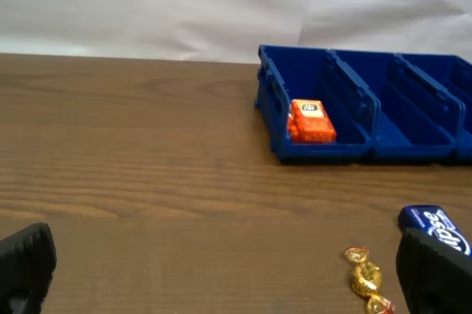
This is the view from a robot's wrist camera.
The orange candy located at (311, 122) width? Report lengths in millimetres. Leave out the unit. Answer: 47
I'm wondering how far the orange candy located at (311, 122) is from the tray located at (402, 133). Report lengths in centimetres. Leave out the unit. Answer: 15.7
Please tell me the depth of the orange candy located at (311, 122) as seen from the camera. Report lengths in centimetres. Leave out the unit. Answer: 39.1
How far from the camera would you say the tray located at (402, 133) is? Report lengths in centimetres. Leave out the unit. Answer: 46.3
